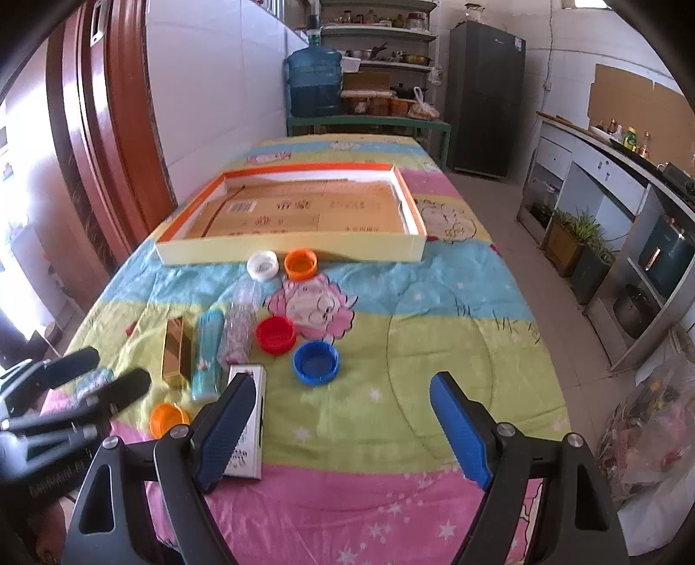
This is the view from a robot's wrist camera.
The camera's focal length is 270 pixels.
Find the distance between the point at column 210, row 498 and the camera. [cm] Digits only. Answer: 11.6
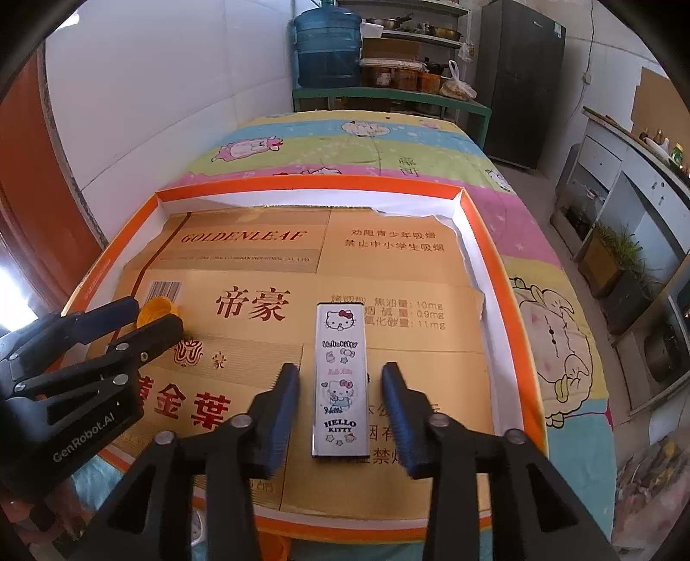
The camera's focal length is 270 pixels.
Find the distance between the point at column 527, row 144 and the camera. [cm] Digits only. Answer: 145.7
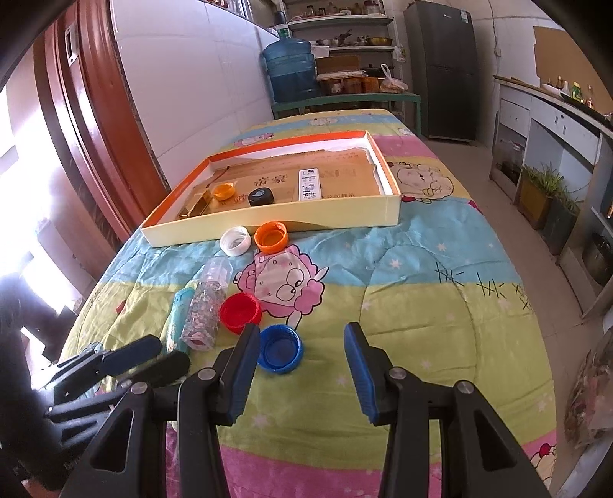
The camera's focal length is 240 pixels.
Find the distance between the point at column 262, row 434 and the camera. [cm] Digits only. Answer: 11.0
